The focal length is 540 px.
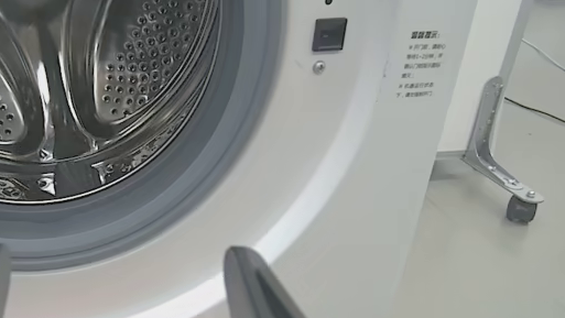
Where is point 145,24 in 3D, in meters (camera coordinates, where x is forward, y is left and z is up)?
(0.635, 0.157, 0.160)

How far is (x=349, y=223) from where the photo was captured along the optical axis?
43.5 centimetres

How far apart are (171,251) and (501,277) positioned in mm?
733

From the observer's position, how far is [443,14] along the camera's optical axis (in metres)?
0.39

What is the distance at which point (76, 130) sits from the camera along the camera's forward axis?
68.7 centimetres

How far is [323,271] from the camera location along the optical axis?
17.57 inches

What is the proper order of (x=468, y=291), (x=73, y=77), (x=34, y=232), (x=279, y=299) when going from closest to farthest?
(x=279, y=299) < (x=34, y=232) < (x=73, y=77) < (x=468, y=291)

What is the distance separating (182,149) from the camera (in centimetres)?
38.6

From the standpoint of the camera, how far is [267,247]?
42.4 cm

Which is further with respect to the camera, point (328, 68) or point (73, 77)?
point (73, 77)

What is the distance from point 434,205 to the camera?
3.838ft

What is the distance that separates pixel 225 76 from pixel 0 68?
414mm

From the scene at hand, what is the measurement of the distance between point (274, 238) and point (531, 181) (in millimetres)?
1066

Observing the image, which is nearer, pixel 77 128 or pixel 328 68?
pixel 328 68

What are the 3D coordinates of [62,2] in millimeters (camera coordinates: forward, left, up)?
(624, 259, 192)

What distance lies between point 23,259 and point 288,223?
0.20 metres

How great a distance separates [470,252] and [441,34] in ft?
2.39

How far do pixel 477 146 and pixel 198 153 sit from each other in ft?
3.21

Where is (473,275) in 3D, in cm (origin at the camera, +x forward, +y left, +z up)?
(97.7, -30.5, -19.6)

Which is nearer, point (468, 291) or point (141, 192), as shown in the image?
point (141, 192)

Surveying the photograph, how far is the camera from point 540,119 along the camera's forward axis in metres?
1.72

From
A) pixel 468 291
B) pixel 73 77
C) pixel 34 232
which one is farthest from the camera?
pixel 468 291

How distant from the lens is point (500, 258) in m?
1.03
